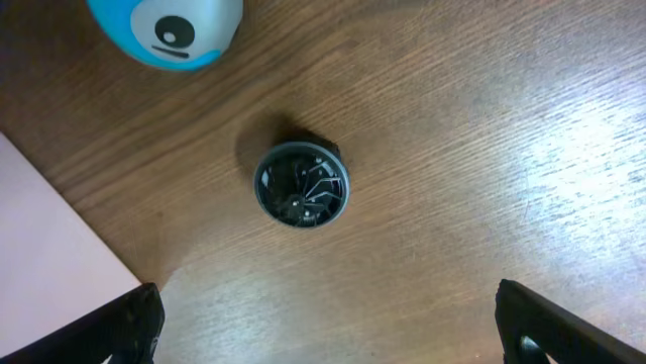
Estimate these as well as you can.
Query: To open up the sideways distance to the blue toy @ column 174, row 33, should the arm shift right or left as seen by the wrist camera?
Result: right
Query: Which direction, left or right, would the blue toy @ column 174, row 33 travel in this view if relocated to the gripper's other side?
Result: right
